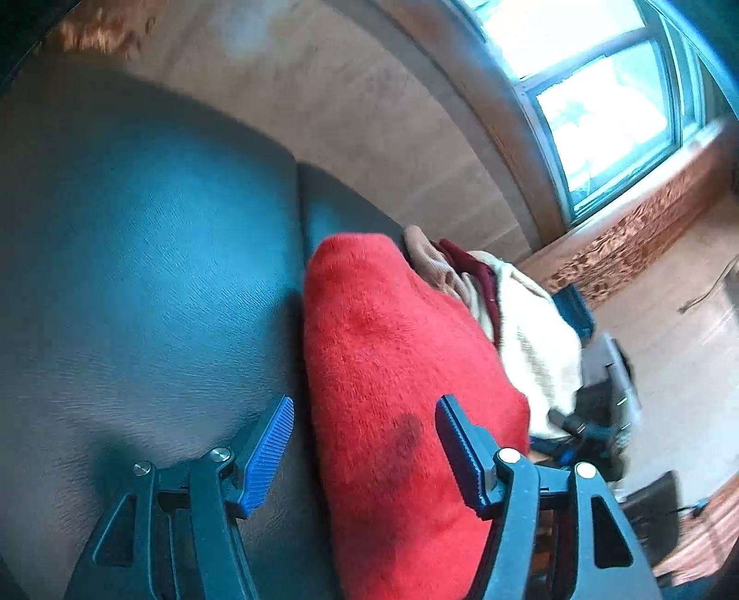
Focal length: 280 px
d(the spot at (258, 178), the spot at (463, 98)) (inches): 21.0
farthest of the spot at (461, 99) and the spot at (386, 542): spot at (461, 99)
shallower of the spot at (282, 175) and the spot at (281, 221): spot at (281, 221)
the spot at (258, 178) depth value (inches): 9.8
camera depth of the spot at (463, 98) (inches): 18.5
lens-to-spot at (154, 230) distance (inches): 5.4
the spot at (154, 230) ↔ the spot at (461, 99) distance (inches): 25.8
